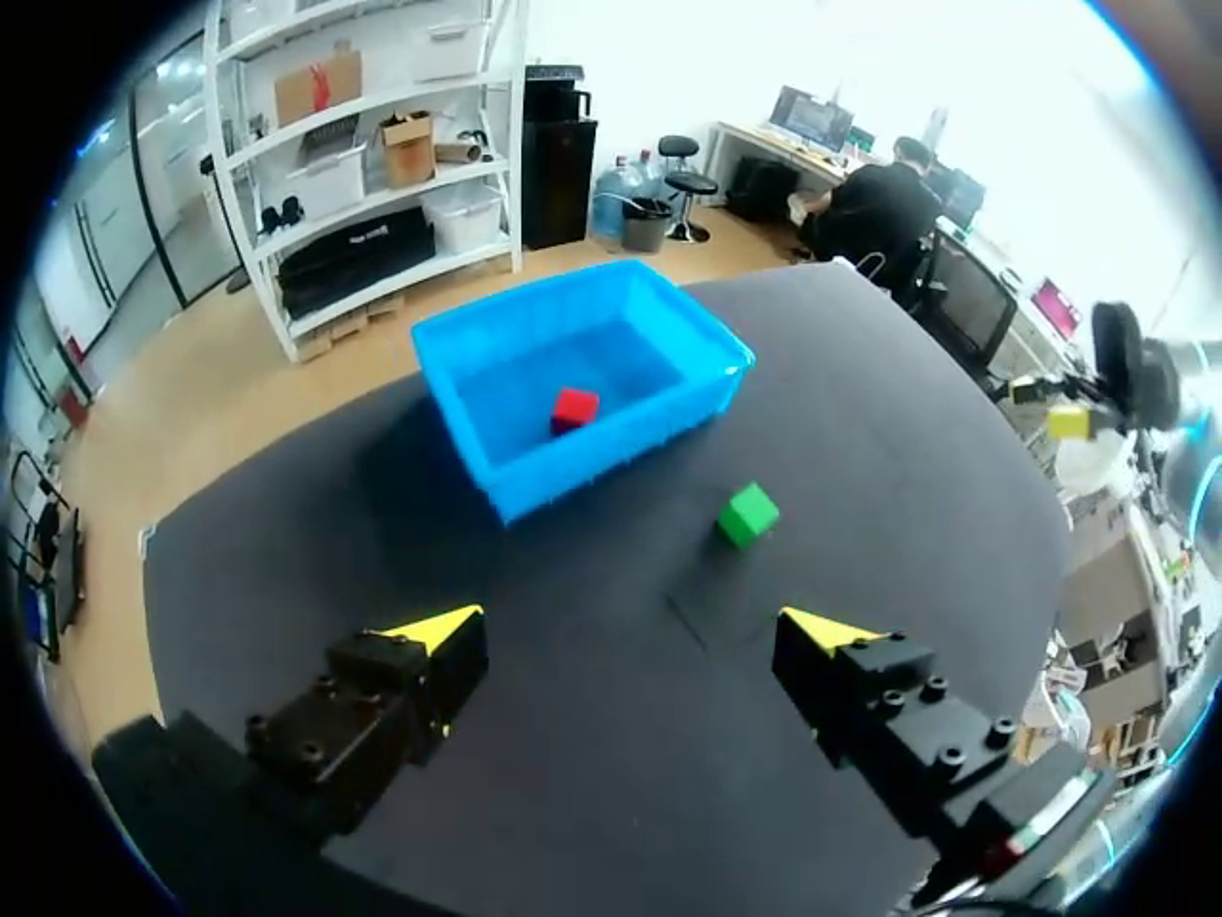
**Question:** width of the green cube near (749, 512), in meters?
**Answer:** roughly 0.047 meters

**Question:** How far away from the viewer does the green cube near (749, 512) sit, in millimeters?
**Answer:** roughly 272 millimeters

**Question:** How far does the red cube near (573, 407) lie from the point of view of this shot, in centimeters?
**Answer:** roughly 29.5 centimeters

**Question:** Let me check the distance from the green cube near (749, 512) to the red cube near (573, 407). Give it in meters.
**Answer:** roughly 0.148 meters

